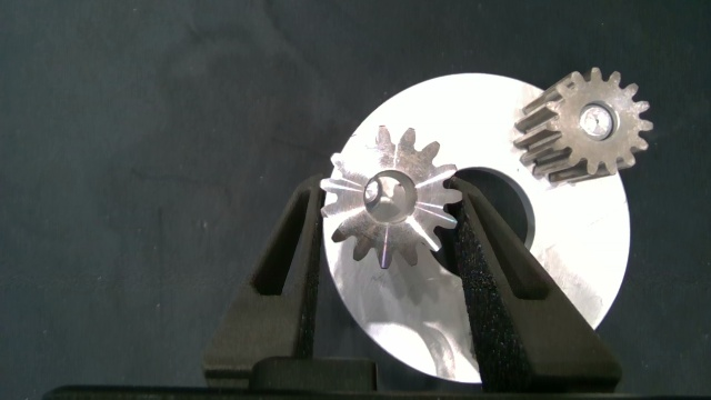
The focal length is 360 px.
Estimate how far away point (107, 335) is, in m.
0.159
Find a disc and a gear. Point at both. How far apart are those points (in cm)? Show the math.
Disc: pixel (460, 109), depth ≈ 16.7 cm
Gear: pixel (581, 126), depth ≈ 13.7 cm
Offset in the image plane ≈ 4.1 cm
Depth offset = 16.7 − 13.7 = 3.0 cm
Straight-line distance = √(offset in the image plane² + depth offset²) = √(4.1² + 3.0²) = 5.1 cm
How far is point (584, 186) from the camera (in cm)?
16.4
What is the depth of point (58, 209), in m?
0.163
